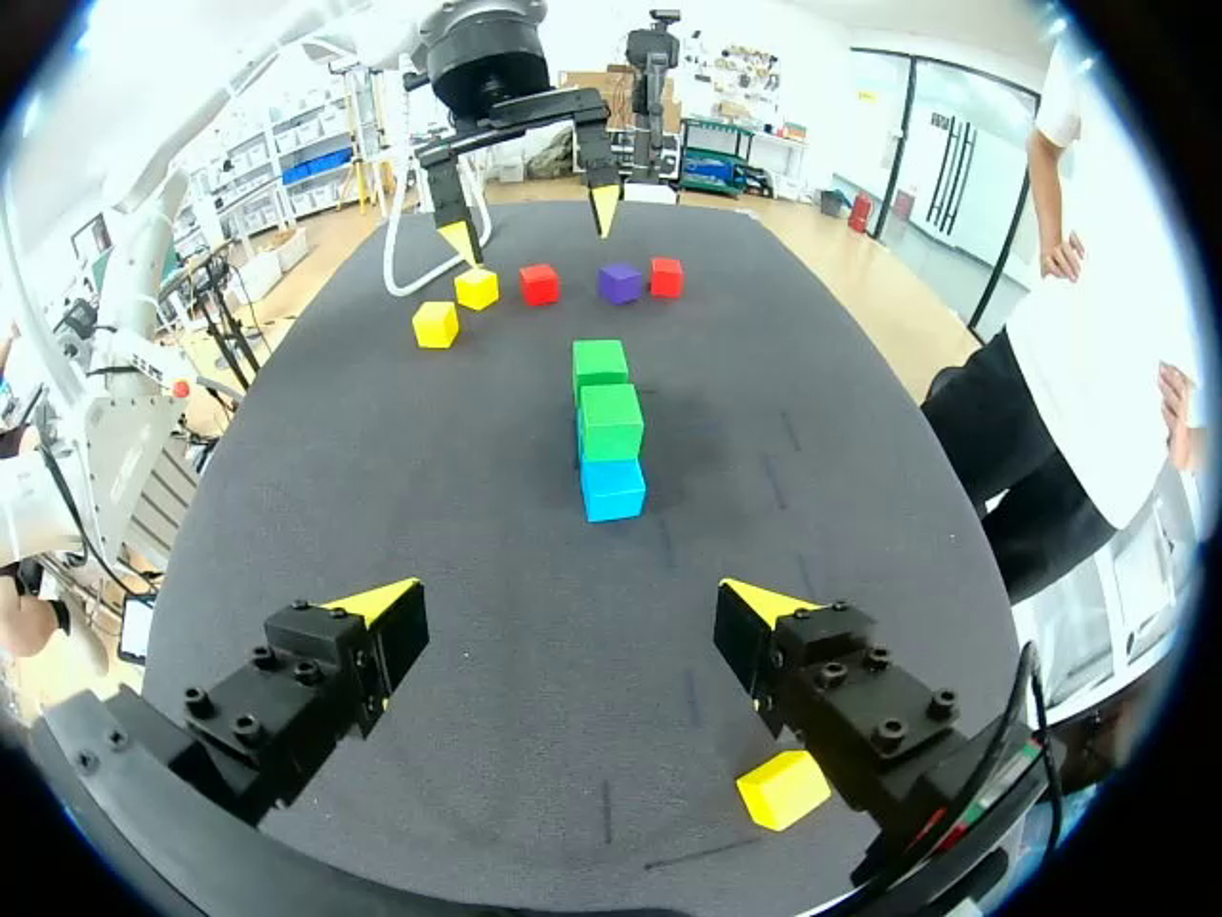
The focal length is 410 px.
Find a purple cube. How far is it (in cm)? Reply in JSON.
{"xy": [621, 285], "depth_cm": 36.4}
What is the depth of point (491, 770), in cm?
14.1
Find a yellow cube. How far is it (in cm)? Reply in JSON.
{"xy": [434, 323], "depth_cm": 31.7}
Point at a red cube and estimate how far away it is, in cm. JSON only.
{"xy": [541, 281], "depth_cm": 36.1}
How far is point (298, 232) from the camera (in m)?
2.361
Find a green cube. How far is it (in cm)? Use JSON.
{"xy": [613, 425], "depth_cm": 20.1}
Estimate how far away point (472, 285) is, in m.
0.357
